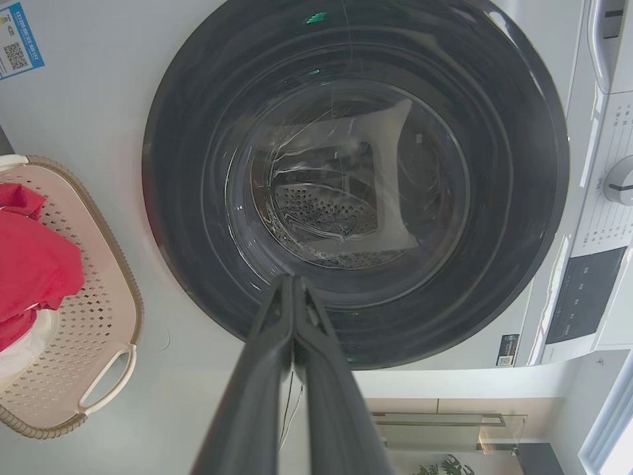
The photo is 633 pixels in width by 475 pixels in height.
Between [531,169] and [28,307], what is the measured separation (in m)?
0.56

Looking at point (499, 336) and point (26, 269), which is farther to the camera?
point (499, 336)

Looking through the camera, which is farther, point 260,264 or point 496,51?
point 260,264

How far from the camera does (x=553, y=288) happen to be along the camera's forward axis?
0.45 metres

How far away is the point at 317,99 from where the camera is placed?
0.35 m

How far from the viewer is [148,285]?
0.44 metres

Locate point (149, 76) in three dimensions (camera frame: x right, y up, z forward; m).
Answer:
(-0.172, 0.166, 0.327)

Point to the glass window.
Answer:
(349, 191)

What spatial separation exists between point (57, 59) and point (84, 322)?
12.76 inches

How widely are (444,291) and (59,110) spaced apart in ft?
1.65

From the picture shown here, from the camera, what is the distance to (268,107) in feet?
1.17

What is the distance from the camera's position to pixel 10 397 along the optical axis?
344mm

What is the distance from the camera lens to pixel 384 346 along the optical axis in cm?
44.8

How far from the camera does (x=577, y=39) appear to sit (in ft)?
1.02

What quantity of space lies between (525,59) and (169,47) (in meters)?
0.34

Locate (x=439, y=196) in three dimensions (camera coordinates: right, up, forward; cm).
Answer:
(14.8, 4.9, 40.1)

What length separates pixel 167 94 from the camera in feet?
1.05
